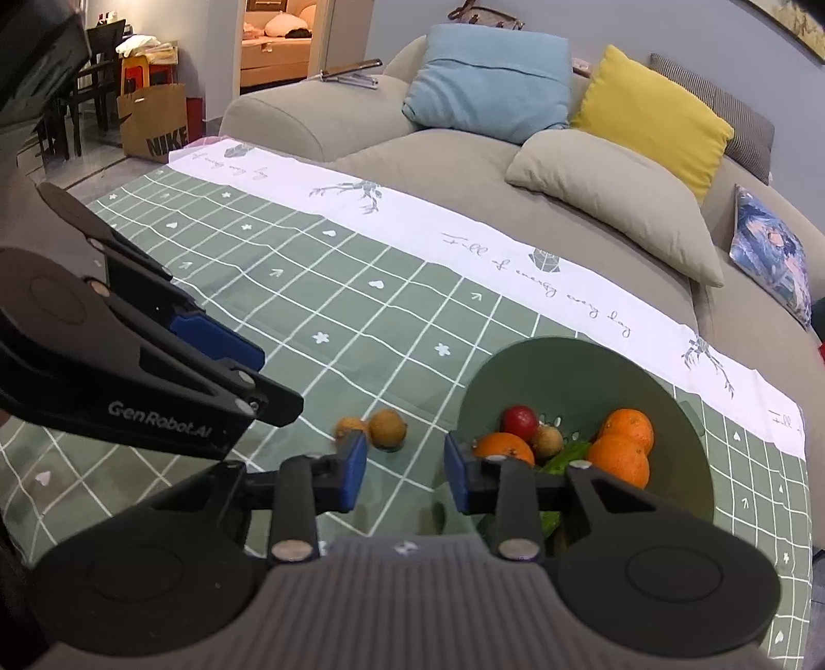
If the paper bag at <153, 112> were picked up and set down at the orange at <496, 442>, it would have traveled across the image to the right.
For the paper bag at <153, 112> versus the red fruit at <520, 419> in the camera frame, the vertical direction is up.
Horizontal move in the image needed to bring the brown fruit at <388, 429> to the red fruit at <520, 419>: right.
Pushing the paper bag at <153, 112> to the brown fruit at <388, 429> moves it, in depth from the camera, closer
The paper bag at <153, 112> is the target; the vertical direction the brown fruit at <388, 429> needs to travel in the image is up.
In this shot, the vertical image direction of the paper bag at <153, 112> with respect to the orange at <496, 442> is up.
